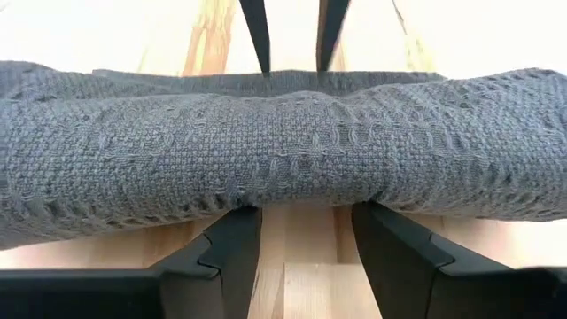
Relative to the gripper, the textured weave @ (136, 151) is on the left.
